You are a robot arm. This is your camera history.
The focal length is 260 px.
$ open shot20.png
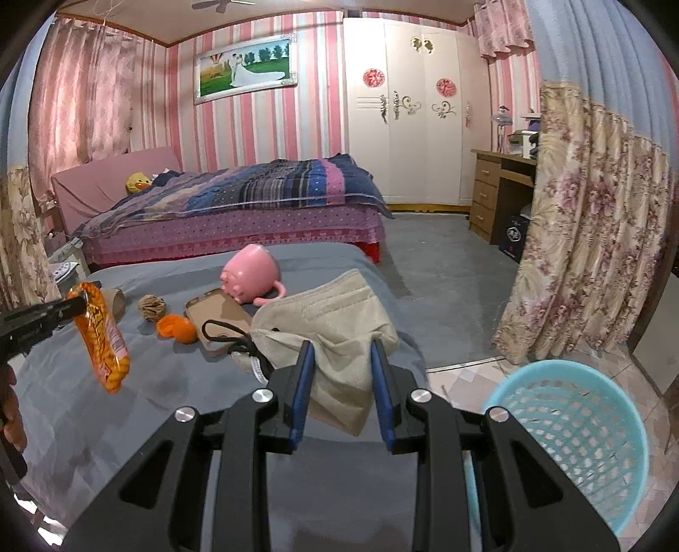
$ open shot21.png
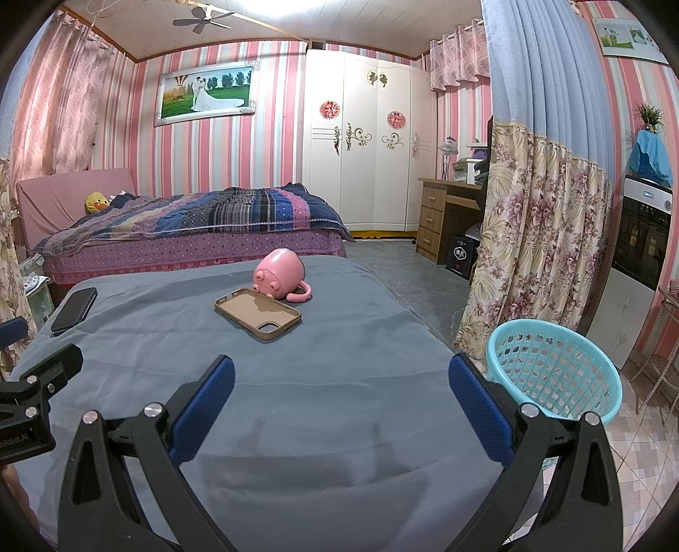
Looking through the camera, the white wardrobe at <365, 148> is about 99.4 inches away.
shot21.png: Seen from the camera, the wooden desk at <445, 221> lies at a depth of 80.8 inches.
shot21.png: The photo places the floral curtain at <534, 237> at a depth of 30.5 inches.
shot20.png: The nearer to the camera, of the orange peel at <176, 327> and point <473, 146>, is the orange peel at <176, 327>.
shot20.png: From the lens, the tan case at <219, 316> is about 13.6 inches away.
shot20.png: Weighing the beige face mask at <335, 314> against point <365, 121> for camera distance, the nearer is the beige face mask at <335, 314>.
